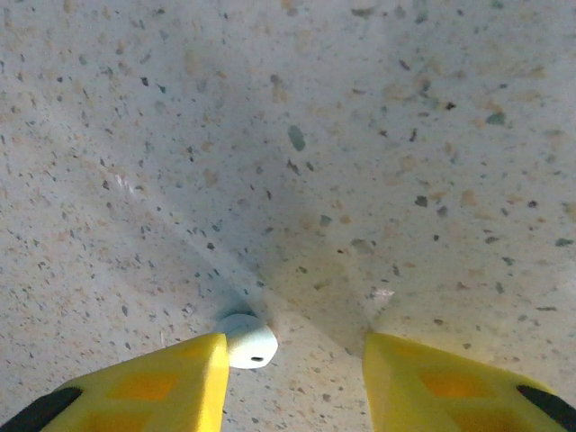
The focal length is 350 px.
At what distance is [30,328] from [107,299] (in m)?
0.069

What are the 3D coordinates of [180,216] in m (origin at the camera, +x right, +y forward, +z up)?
(-0.031, 0.100, 0.001)

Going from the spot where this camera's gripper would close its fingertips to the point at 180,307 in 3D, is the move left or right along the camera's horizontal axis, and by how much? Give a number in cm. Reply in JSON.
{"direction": "left", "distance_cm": 3.7}

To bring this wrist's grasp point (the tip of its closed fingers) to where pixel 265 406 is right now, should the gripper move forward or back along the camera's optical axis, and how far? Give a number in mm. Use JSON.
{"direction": "forward", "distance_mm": 27}

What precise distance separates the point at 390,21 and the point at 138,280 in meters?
0.106

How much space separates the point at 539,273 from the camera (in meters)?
0.069

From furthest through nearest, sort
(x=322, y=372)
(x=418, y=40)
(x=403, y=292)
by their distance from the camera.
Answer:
1. (x=322, y=372)
2. (x=403, y=292)
3. (x=418, y=40)

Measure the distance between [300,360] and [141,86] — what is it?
87 millimetres

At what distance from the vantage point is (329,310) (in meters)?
0.093

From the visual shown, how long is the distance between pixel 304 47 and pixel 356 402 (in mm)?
95

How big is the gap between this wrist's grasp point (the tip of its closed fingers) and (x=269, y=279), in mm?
20

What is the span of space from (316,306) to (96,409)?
0.054 meters

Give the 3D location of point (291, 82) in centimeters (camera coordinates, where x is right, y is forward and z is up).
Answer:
(0.0, 7.3, 2.9)

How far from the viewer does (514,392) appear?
60 mm

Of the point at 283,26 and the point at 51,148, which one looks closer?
the point at 283,26

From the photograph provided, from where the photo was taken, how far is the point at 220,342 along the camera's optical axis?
3.42 inches

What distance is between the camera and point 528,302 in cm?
7.2

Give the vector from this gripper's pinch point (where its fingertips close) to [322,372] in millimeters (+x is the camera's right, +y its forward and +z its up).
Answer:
(8, 10, -10)

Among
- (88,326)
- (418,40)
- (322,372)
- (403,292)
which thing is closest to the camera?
(418,40)

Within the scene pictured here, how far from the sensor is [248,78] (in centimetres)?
7.6

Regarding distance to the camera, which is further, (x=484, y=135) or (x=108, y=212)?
(x=108, y=212)

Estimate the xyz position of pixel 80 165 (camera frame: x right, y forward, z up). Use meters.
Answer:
(-0.064, 0.107, 0.017)

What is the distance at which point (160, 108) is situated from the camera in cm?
8.8

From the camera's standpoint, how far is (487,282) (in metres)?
0.074

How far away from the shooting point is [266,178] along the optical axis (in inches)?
3.32

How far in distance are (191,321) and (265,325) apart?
29 mm
